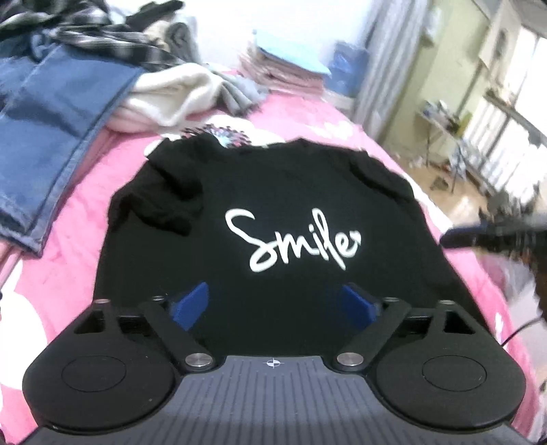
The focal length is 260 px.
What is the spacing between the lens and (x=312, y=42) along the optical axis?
140.0cm

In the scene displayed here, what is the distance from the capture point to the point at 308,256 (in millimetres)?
286

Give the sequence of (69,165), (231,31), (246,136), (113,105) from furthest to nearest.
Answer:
1. (231,31)
2. (246,136)
3. (113,105)
4. (69,165)

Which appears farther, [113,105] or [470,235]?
[113,105]

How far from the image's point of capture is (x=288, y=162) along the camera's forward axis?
1.345 feet

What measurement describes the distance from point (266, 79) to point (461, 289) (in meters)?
0.69

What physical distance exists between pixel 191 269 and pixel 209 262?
20 mm

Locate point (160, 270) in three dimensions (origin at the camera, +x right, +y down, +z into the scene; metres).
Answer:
(-0.106, 0.042, 0.221)

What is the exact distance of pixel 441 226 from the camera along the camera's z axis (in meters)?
0.41

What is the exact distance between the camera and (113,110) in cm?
29.1

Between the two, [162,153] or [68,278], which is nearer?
[68,278]

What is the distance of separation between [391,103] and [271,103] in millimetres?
1288

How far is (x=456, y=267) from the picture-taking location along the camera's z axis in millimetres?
335

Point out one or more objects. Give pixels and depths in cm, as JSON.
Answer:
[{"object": "pink bedspread", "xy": [85, 192], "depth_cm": 25.9}, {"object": "black T-shirt", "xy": [274, 192], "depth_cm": 35.1}]

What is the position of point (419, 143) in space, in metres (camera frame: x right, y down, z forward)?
(1.242, -0.698, 1.876)

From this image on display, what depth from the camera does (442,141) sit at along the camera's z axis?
1915 mm

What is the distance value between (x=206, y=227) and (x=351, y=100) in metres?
1.72

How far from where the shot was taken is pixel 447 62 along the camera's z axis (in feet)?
4.38
